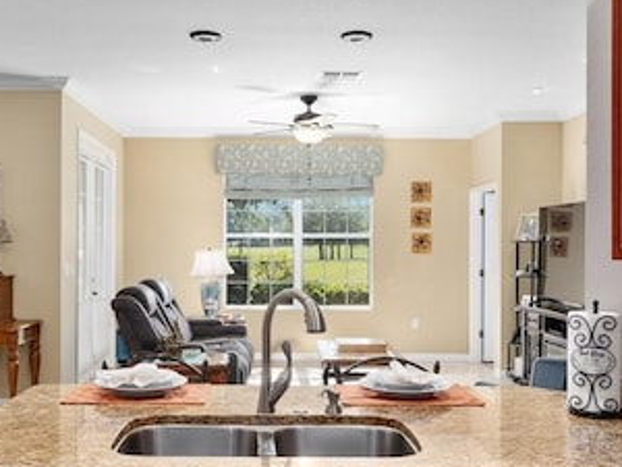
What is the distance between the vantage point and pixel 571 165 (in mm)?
7389

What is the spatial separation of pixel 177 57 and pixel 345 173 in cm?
370

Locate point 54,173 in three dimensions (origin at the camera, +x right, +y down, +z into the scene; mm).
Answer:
(-2038, -477, 5822)

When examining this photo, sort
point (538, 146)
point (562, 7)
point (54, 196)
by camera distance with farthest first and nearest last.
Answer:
point (538, 146) → point (54, 196) → point (562, 7)

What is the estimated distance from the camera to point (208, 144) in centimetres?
860

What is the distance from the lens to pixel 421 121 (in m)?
7.78

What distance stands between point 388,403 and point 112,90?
477cm

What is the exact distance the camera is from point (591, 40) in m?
2.26

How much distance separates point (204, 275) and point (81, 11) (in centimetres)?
411

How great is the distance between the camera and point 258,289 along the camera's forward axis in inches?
346

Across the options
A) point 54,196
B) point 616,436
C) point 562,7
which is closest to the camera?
point 616,436

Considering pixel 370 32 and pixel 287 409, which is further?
pixel 370 32

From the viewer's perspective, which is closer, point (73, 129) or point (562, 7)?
point (562, 7)

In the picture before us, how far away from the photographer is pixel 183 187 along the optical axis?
338 inches

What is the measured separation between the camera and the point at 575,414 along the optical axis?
7.06ft

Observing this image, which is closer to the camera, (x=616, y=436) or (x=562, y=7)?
(x=616, y=436)

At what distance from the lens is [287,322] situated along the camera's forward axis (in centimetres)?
867

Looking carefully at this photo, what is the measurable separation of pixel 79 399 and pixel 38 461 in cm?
65

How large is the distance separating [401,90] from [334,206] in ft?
8.73

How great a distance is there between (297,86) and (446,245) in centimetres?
335

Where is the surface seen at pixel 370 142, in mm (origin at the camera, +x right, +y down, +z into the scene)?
(666, -1045, 8649)

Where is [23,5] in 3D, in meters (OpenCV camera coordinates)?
(-1.59, -1.26, 4.07)

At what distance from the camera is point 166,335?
231 inches
